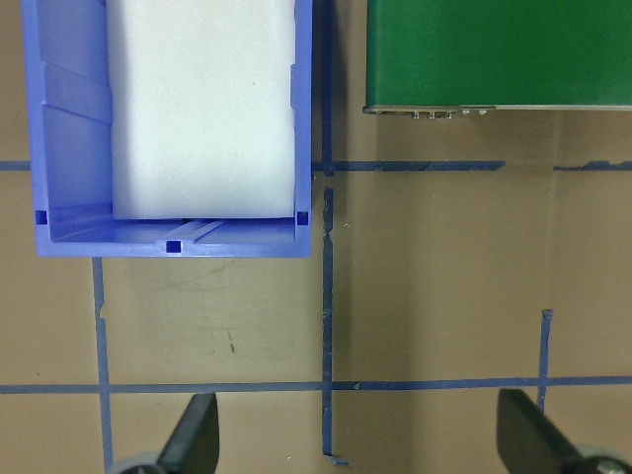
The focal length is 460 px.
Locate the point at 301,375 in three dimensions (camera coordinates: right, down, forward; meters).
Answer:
(-0.020, 0.150, 0.494)

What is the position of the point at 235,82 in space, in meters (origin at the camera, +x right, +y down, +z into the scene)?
(-0.078, -0.144, 0.423)

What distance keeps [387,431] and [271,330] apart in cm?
17.2

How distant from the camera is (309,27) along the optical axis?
1.059 ft

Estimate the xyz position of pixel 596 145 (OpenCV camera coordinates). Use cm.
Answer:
(28.3, -9.4, 46.6)

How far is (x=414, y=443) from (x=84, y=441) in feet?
1.191

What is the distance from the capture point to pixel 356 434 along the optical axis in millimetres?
504

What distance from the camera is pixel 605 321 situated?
492 millimetres

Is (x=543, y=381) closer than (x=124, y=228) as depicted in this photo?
No

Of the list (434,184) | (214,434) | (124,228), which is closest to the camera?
(214,434)

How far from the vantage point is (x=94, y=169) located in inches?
15.55

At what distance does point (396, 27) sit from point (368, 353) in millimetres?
320

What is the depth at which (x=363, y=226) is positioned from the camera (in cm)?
47.3

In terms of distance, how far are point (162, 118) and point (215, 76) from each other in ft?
0.208

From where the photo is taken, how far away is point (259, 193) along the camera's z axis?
43.5 centimetres

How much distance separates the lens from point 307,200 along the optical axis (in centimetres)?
33.4

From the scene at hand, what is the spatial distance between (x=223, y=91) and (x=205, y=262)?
6.76 inches

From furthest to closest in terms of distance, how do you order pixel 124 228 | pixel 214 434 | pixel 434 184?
pixel 434 184
pixel 124 228
pixel 214 434

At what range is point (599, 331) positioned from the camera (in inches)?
19.43

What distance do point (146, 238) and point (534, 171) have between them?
379 millimetres

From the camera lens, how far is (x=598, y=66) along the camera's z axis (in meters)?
0.389

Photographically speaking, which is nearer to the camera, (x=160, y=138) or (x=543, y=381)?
(x=160, y=138)
